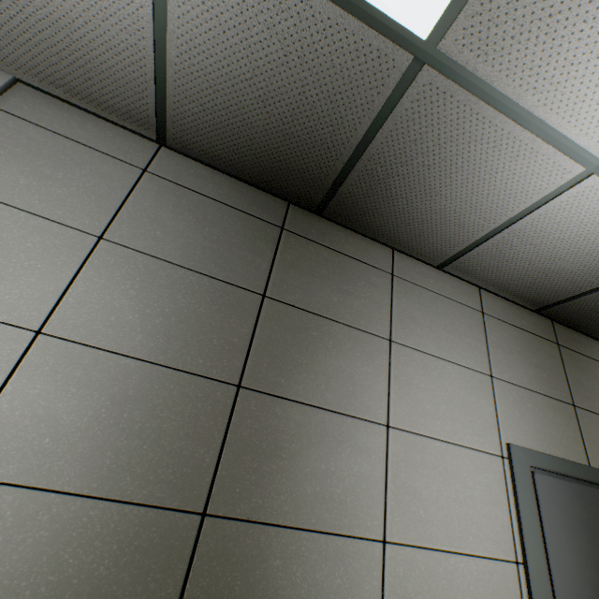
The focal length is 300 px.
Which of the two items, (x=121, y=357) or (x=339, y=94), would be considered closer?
(x=121, y=357)

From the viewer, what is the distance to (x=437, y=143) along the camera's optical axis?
4.73ft

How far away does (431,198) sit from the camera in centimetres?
171

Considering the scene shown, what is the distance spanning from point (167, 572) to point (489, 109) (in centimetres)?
218

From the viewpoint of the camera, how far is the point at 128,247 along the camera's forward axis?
1.44 m

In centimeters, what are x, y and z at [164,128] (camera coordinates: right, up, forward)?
(-74, 94, 165)

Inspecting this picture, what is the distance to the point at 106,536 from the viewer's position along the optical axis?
1.01 m

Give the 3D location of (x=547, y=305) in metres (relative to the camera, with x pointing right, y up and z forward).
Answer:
(1.99, -0.05, 2.39)

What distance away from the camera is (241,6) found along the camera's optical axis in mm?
1133

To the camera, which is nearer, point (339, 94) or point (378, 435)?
point (339, 94)

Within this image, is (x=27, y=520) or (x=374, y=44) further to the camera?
(x=374, y=44)

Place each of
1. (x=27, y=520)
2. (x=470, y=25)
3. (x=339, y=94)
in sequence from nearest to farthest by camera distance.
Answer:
(x=27, y=520), (x=470, y=25), (x=339, y=94)

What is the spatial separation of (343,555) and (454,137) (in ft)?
6.30

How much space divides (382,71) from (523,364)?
84.5 inches

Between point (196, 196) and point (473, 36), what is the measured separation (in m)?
1.41

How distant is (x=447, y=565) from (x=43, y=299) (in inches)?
84.5

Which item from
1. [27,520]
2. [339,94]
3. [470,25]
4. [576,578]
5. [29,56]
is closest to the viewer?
[27,520]

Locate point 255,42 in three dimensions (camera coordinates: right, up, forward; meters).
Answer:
(-0.18, 1.05, 1.22)

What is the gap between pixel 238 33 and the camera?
1.21 meters

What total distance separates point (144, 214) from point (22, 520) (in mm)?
1282

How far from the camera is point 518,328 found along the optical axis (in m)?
2.34

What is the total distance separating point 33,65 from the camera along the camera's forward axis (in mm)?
1467

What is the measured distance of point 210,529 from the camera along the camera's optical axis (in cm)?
113
